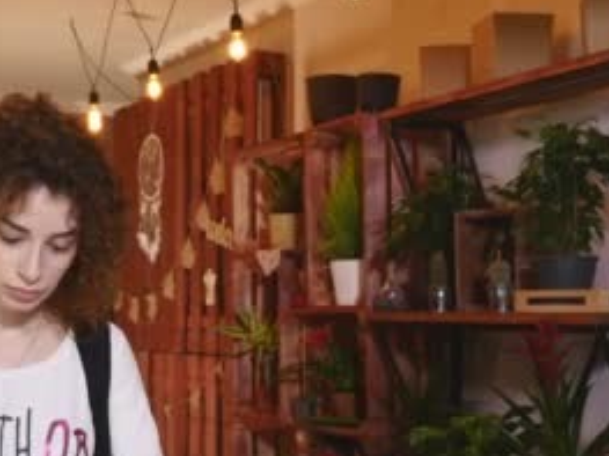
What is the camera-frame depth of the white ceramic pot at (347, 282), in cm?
367.8
